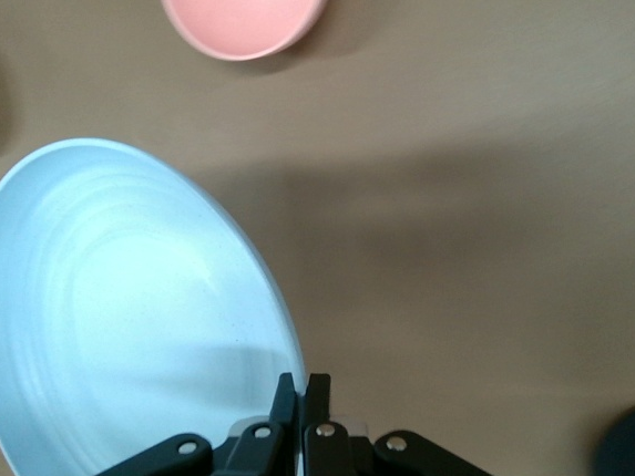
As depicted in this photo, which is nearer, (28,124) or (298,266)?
(298,266)

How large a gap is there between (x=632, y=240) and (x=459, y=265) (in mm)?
121

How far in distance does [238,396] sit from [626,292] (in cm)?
28.5

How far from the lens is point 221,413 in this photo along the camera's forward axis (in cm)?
19.7

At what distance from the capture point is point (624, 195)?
0.951 ft

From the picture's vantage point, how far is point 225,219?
0.15 m

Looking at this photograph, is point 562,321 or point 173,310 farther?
point 562,321

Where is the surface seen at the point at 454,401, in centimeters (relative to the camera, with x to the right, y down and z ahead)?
(12.1, 14.4, 37.1)

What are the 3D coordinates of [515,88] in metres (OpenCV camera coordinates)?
(0.141, -0.107, 0.300)

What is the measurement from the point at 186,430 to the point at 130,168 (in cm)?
12.5

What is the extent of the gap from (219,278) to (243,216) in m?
0.23

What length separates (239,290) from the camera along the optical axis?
18.0cm

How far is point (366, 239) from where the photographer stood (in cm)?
37.1

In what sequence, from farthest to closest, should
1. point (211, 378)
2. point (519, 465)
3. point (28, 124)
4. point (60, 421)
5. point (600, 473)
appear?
point (28, 124)
point (519, 465)
point (600, 473)
point (60, 421)
point (211, 378)

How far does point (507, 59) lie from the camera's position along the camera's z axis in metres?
0.30

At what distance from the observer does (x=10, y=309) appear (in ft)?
0.75

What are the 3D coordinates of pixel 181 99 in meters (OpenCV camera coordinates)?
(-0.128, -0.131, 0.408)

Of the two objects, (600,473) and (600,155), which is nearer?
(600,155)

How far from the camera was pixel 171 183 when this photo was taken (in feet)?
0.57

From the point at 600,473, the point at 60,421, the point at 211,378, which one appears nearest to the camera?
the point at 211,378

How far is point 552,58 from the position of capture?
287 millimetres

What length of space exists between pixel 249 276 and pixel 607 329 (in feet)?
0.94

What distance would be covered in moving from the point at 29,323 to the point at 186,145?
0.23 meters
